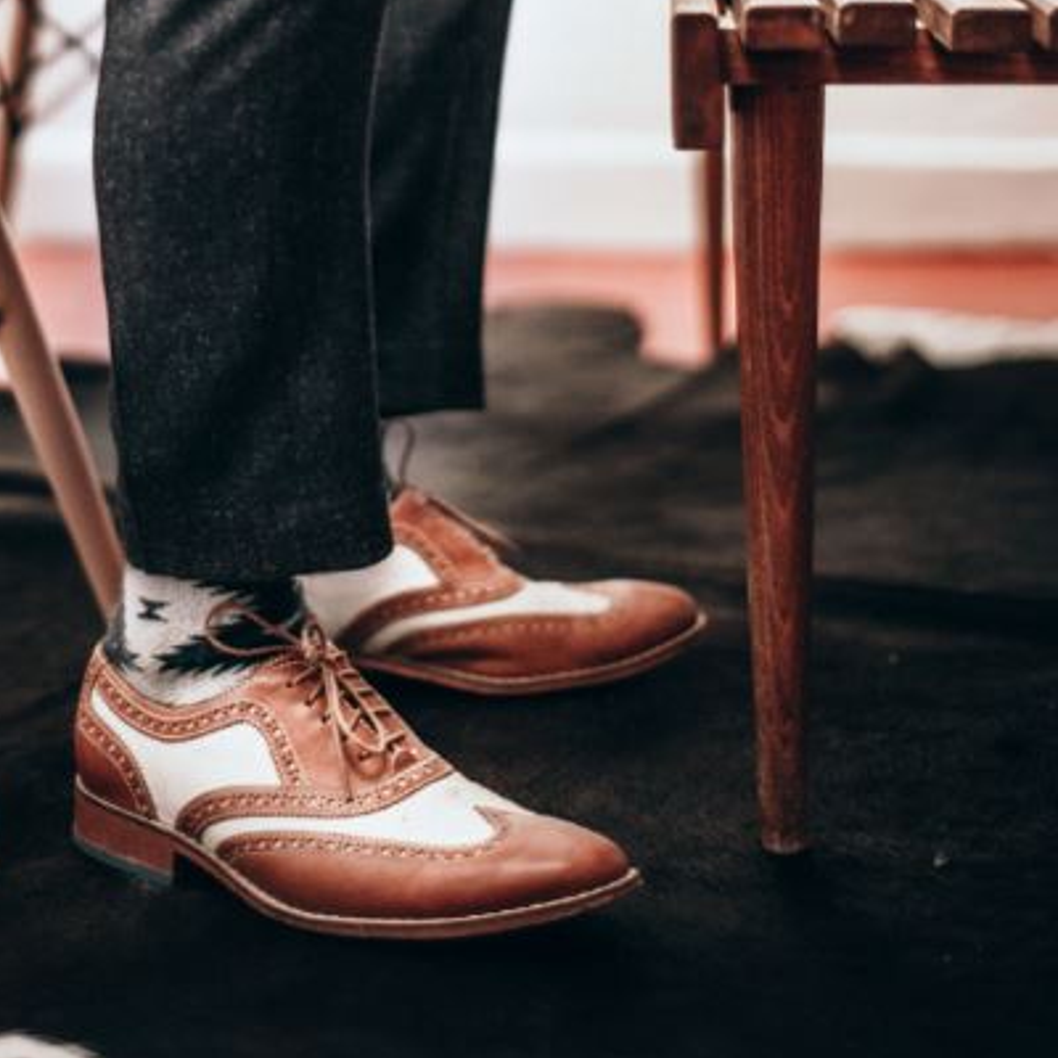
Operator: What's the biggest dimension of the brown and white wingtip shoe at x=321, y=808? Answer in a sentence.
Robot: The longest side of the brown and white wingtip shoe at x=321, y=808 is approximately 29 centimeters.
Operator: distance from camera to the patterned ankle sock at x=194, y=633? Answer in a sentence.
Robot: The patterned ankle sock at x=194, y=633 appears at a camera distance of 188 centimeters.
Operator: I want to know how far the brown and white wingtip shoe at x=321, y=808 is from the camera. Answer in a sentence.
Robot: The brown and white wingtip shoe at x=321, y=808 is at a depth of 183 centimeters.
